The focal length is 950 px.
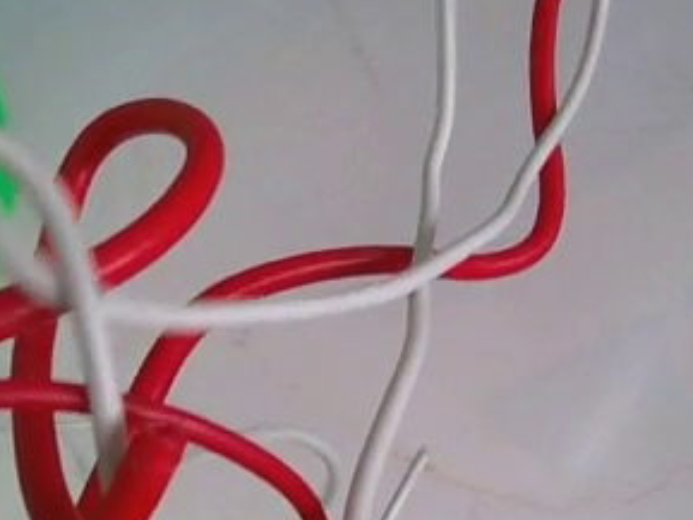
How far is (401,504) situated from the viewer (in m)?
0.309

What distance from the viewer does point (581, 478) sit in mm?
343

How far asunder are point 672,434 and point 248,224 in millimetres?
185

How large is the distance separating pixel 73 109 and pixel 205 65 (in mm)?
54

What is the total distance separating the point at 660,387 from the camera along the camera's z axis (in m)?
0.376

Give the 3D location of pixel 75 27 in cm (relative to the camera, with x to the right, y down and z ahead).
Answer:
(-9.5, -8.1, 33.4)

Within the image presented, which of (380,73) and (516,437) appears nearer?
(516,437)

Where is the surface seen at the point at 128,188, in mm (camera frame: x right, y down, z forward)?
(-73, -24, 317)

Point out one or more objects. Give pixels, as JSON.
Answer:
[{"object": "cables", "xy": [111, 482]}]

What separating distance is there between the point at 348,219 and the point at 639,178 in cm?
14.6

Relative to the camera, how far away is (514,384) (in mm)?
348

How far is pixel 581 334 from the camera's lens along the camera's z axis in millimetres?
371

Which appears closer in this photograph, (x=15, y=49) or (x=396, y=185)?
(x=15, y=49)

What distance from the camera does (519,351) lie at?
0.355m

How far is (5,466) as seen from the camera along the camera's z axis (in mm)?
264

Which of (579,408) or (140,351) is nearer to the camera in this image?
(140,351)

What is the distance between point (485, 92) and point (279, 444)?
0.183 m

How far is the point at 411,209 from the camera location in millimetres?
361
